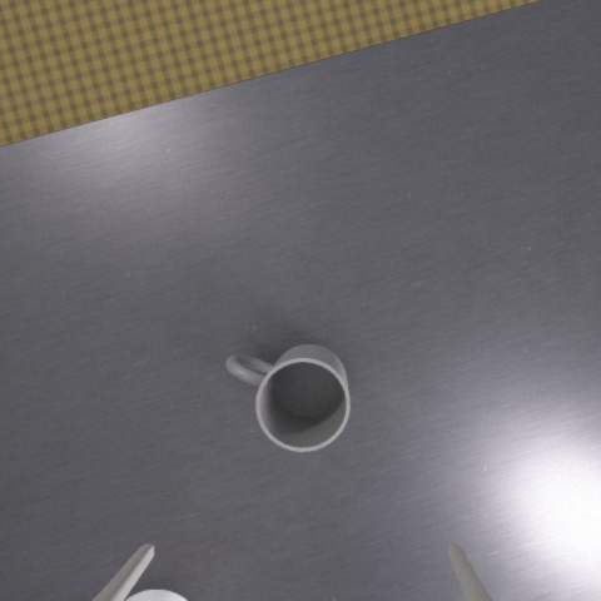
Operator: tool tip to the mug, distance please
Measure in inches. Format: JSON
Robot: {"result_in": 12.8}
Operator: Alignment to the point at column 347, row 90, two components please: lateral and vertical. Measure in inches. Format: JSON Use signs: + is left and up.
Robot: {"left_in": -0.6, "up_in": 10.0}
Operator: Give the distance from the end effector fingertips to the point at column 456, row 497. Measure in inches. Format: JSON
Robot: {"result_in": 14.8}
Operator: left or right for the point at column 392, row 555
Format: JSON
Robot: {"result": "right"}
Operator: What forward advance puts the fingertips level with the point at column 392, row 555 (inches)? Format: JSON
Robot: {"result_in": 12.8}
